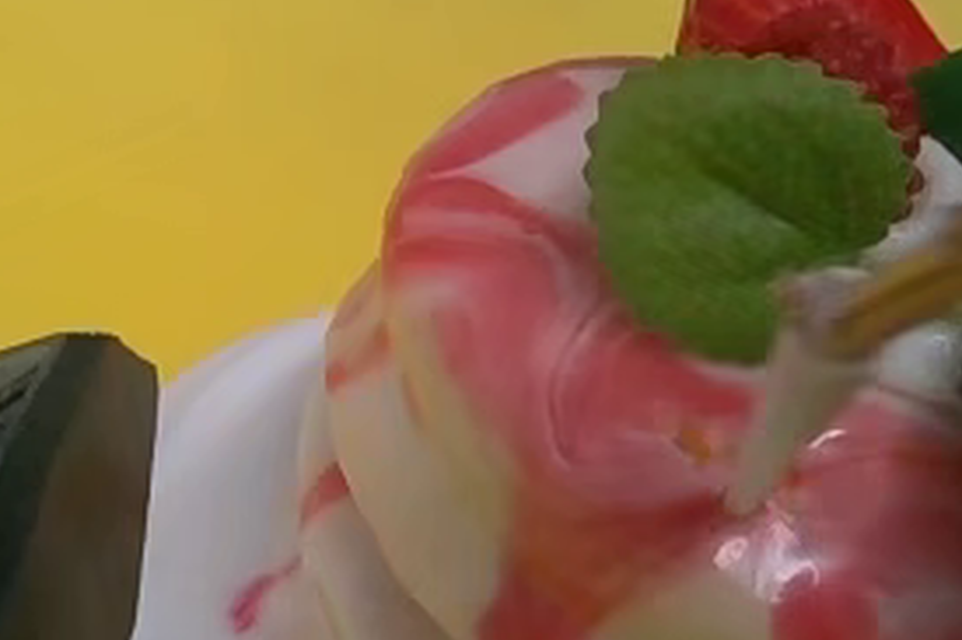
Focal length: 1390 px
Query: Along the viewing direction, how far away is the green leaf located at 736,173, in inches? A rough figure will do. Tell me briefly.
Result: The green leaf located at 736,173 has a depth from the camera of 4 in.
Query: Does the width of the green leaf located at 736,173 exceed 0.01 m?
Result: yes
